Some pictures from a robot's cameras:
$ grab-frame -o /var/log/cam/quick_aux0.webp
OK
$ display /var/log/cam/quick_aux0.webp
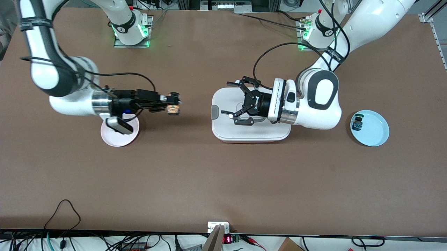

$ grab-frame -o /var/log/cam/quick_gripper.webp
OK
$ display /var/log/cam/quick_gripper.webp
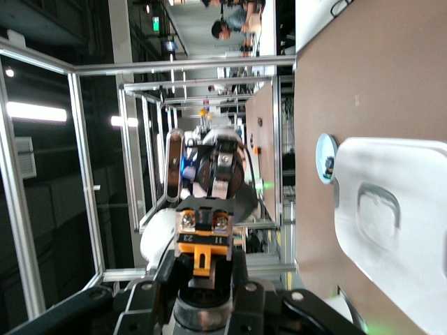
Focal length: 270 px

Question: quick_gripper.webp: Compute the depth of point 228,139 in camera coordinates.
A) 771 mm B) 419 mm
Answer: B

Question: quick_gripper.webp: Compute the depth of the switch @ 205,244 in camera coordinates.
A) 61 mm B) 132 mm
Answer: B

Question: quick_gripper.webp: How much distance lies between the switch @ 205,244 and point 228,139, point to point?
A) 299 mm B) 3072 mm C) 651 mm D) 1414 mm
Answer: A

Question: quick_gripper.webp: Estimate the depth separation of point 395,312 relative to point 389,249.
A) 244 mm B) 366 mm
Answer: A

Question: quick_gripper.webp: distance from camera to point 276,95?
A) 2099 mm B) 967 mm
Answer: A

